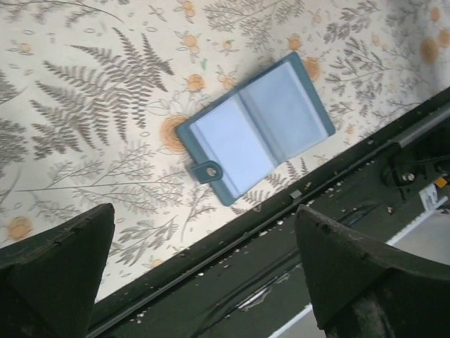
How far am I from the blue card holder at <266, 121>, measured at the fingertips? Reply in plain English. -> 20.9 cm, roughly.
